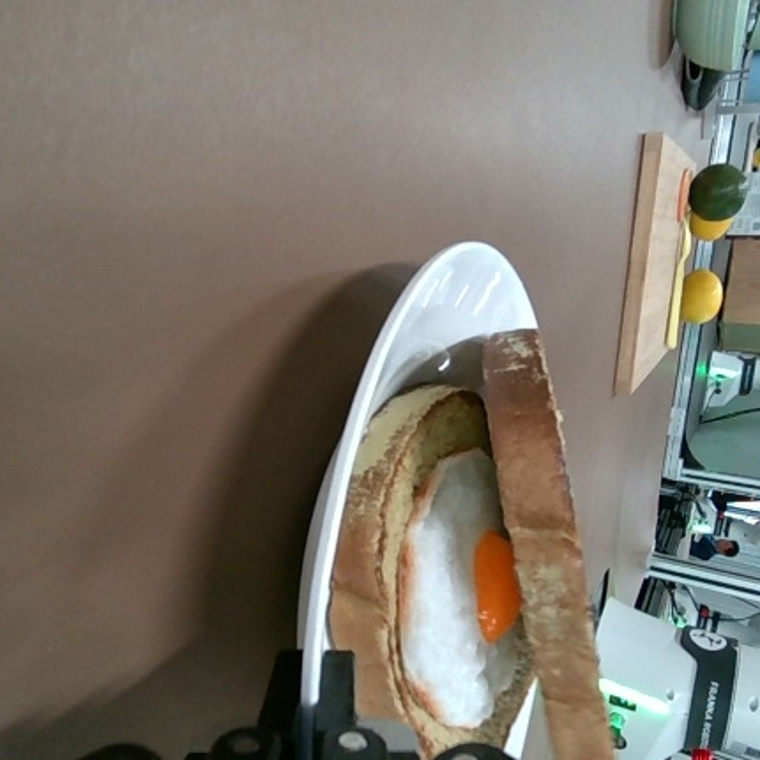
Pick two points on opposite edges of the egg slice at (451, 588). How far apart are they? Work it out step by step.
Real size ≈ 7.0 cm
Edges: (436, 467), (470, 726)
Size in pixels = √((470 − 436)² + (726 − 467)²) = 261 px
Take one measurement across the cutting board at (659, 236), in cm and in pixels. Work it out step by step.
Real size ≈ 23.3 cm
Edges: (643, 380), (670, 139)
Size in pixels = √((670 − 643)² + (380 − 139)²) = 243 px
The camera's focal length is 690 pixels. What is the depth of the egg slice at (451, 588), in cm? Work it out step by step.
Depth = focal length × real size ÷ size in pixels = 690 × 7.0 ÷ 261 = 18.5 cm
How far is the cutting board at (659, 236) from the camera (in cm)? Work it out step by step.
Depth = focal length × real size ÷ size in pixels = 690 × 23.3 ÷ 243 = 66.2 cm
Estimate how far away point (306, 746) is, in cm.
12.9
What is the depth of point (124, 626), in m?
0.144
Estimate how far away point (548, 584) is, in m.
0.179
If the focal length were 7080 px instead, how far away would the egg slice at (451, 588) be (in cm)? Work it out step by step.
Depth = focal length × real size ÷ size in pixels = 7080 × 7.0 ÷ 261 = 189.9 cm
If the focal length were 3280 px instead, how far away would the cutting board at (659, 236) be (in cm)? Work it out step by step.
Depth = focal length × real size ÷ size in pixels = 3280 × 23.3 ÷ 243 = 314.5 cm
